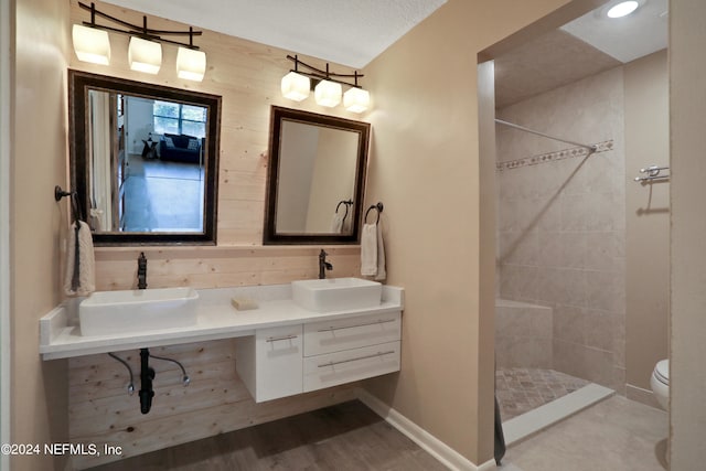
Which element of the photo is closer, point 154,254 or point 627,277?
point 154,254

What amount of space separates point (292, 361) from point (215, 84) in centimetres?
169

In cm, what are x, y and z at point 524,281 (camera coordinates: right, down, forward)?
(163, 44, 336)

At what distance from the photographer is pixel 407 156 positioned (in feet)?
7.30

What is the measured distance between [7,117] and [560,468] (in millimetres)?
2757

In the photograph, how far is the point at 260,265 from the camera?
7.57 feet

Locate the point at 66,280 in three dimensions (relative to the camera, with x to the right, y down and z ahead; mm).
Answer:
(-1308, 207, 1611)

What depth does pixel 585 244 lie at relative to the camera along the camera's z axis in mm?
2902

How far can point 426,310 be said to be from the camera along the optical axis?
6.84ft

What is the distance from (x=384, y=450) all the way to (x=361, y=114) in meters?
2.24

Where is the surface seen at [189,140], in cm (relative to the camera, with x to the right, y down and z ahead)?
(-95, -55, 205)

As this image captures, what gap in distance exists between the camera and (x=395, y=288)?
232 cm

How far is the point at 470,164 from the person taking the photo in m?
1.77

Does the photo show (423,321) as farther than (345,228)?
No

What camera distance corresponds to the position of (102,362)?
187 cm

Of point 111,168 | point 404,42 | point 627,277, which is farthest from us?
point 627,277

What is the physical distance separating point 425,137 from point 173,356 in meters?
1.94

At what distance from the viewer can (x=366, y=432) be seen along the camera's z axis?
7.24 ft

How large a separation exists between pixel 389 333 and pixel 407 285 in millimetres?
327

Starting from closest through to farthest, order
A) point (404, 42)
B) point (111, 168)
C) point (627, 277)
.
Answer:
1. point (111, 168)
2. point (404, 42)
3. point (627, 277)

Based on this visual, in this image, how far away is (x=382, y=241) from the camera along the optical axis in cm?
242

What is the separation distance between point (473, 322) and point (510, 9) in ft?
4.77
